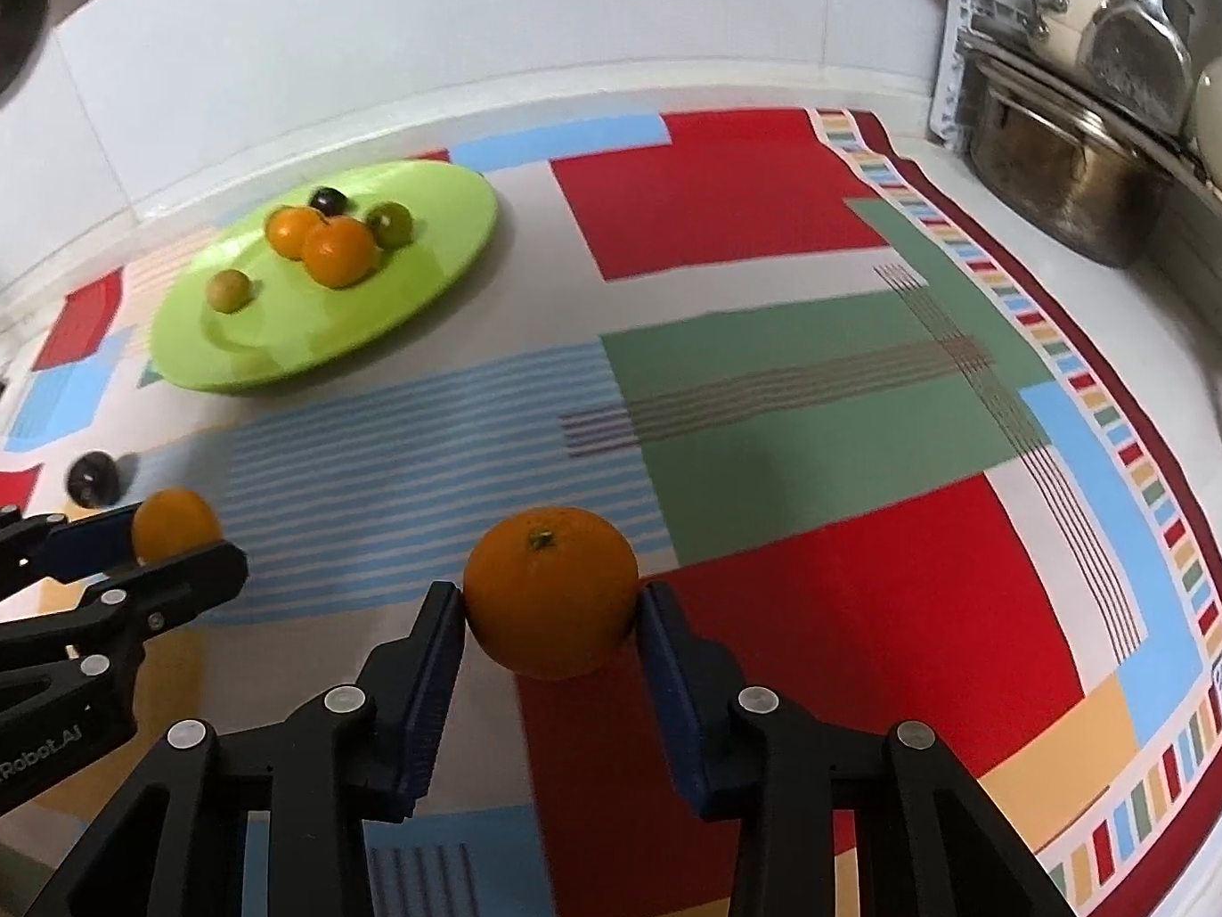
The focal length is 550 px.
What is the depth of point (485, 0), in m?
0.280
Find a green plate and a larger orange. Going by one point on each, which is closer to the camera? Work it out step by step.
Green plate: at (297, 323), depth ≈ 26.0 cm
Larger orange: at (553, 577), depth ≈ 10.8 cm
Depths: 10.8 < 26.0
Closer: larger orange
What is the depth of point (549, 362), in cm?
22.5
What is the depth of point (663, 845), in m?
0.114
